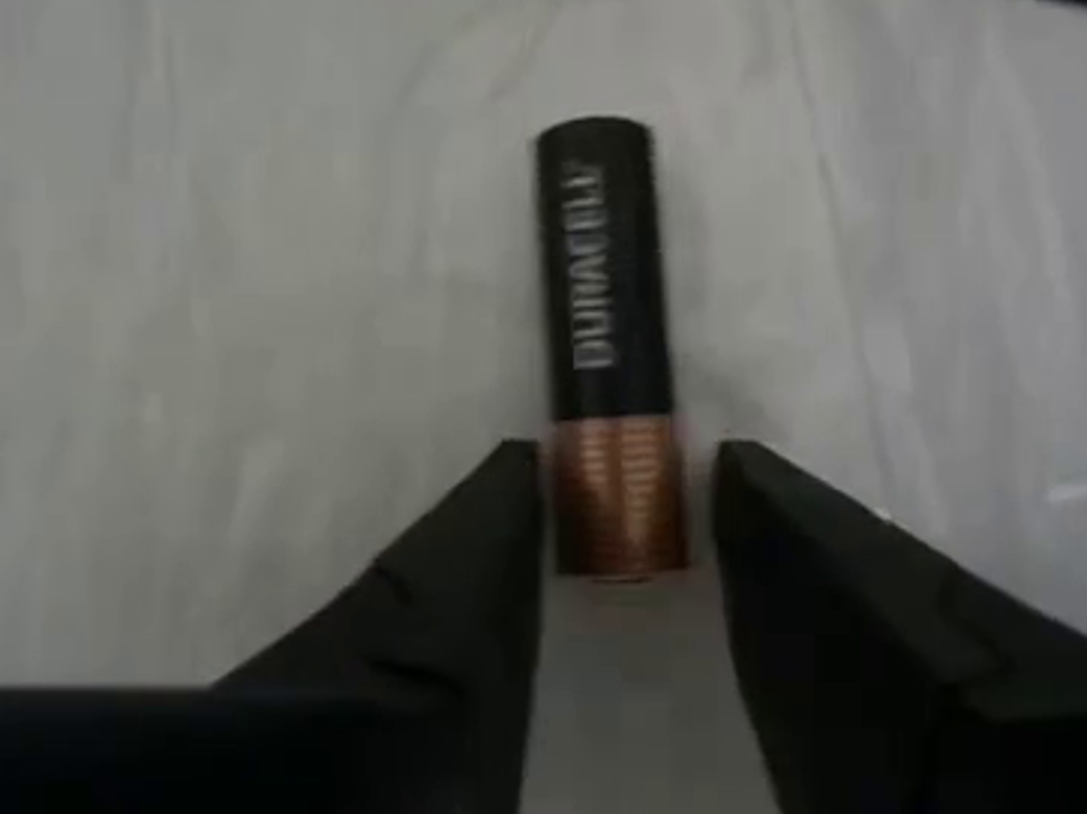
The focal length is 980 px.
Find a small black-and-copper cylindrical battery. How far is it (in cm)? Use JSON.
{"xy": [617, 446], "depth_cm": 9.9}
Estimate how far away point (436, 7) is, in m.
0.120
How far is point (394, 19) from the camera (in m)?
0.120
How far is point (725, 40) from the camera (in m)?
0.119
